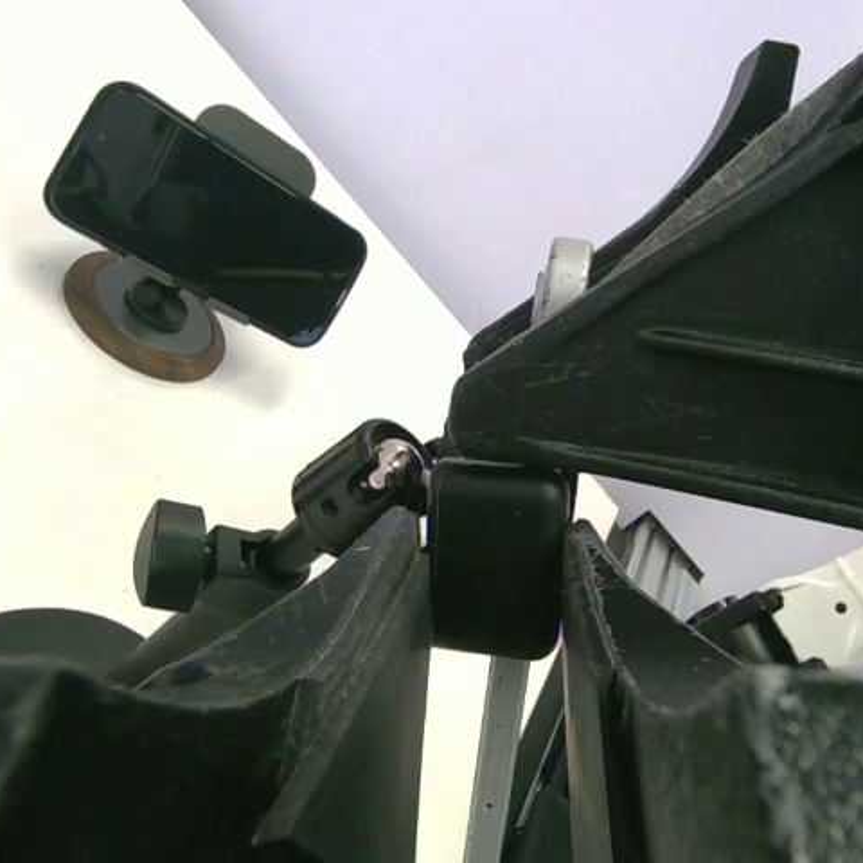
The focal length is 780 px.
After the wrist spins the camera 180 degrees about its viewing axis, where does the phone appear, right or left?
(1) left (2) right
2
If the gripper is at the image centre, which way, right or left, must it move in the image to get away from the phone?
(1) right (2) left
1
